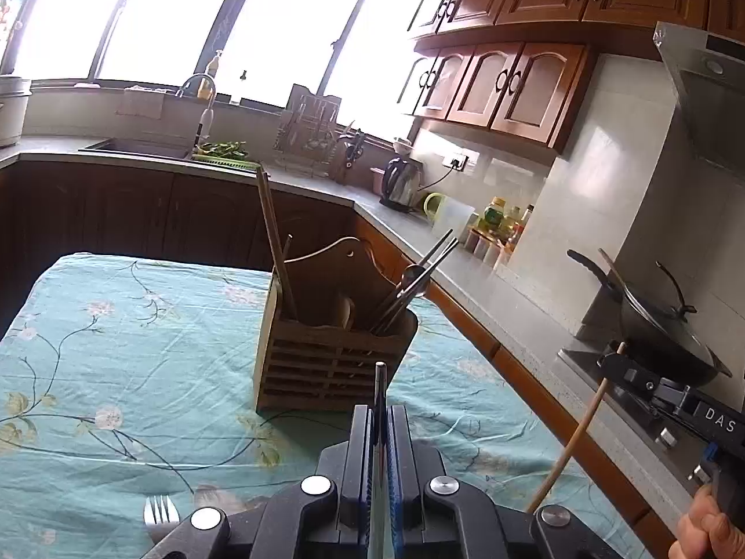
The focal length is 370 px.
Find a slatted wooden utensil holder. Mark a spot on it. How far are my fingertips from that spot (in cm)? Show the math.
Where the fingertips would meet: pixel (376, 421), depth ≈ 13.1 cm
Slatted wooden utensil holder: pixel (305, 366), depth ≈ 38.5 cm
Ahead = object depth - fingertip depth = 38.5 - 13.1 = 25.4 cm
Right of the fingertips ≈ -7.7 cm
Down from the fingertips ≈ 0.9 cm
Distance = sqrt(ahead^2 + right^2 + down^2) = sqrt(25.4^2 + (-7.7)^2 + 0.9^2) = 26.6 cm
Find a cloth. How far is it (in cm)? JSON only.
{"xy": [115, 392], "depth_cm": 32.6}
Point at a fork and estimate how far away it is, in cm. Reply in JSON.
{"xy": [160, 515], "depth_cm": 24.0}
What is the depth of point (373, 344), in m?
0.40
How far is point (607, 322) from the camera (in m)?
0.99
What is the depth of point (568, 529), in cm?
6.1
